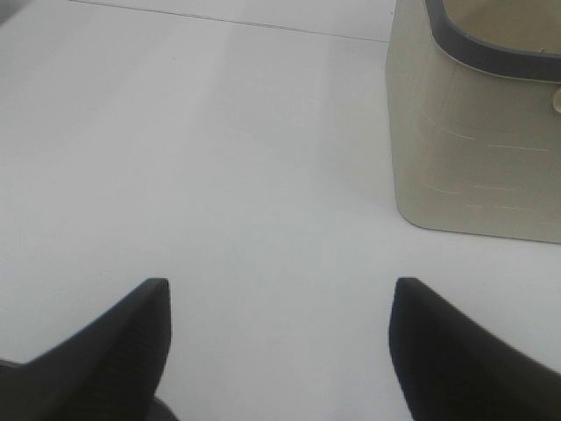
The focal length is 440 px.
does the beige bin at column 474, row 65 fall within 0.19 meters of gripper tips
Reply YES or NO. NO.
